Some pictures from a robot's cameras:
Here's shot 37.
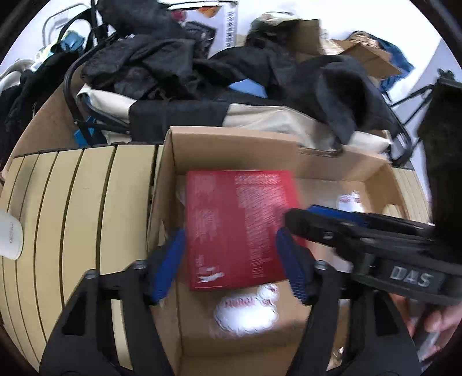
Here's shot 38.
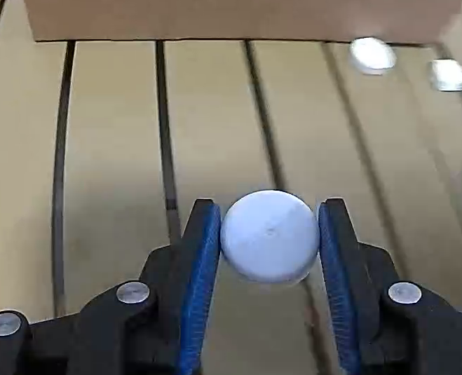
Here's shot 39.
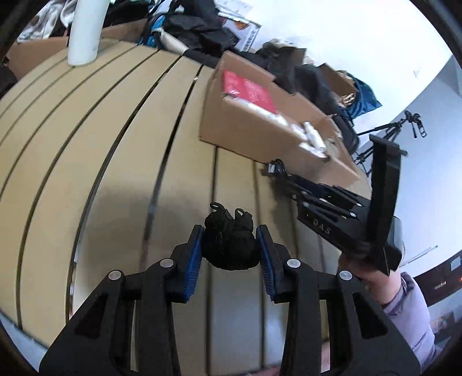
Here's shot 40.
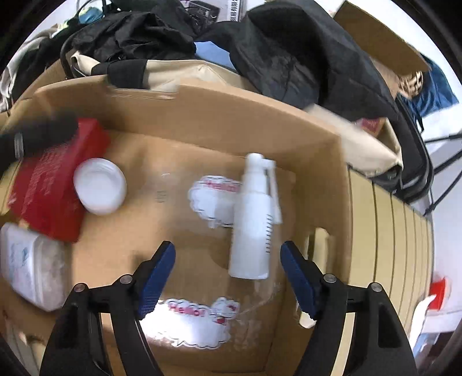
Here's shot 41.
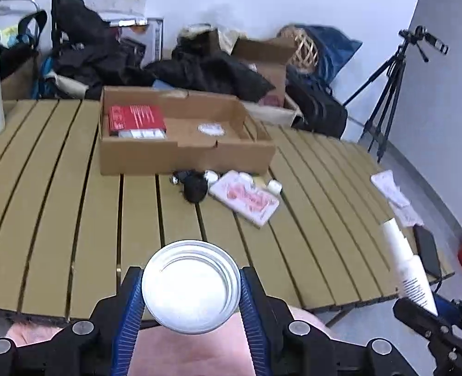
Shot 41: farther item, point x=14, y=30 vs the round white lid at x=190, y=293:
point x=14, y=30
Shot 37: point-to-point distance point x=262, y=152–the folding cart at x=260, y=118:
12.0 centimetres
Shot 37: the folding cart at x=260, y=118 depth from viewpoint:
25.5 centimetres
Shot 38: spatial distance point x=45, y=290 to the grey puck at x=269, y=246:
12.1 centimetres
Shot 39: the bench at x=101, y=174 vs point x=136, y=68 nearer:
the bench at x=101, y=174
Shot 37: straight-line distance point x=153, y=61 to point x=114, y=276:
29.4 centimetres
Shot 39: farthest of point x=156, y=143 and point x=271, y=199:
point x=271, y=199
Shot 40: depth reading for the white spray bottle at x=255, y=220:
11.3 centimetres
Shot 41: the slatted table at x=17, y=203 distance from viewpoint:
31.9 centimetres
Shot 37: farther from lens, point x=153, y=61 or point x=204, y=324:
point x=153, y=61
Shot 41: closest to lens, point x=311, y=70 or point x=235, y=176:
point x=235, y=176
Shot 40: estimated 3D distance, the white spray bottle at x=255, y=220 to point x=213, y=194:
4.5 centimetres
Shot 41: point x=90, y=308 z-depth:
25.6 centimetres
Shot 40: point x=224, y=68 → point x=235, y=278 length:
22.5 centimetres
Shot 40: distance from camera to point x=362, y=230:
16.3 centimetres
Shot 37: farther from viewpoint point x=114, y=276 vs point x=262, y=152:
point x=262, y=152
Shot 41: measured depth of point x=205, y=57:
67.6 centimetres
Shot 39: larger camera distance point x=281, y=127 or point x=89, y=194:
point x=281, y=127
